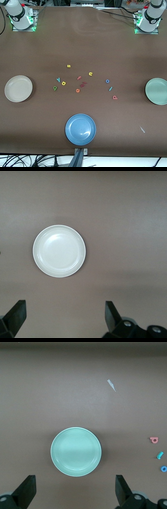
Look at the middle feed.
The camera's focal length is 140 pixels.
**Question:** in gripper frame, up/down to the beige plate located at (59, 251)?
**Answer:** up: 31 mm

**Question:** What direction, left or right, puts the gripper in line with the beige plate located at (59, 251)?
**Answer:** left

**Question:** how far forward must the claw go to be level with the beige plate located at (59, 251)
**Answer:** 370 mm

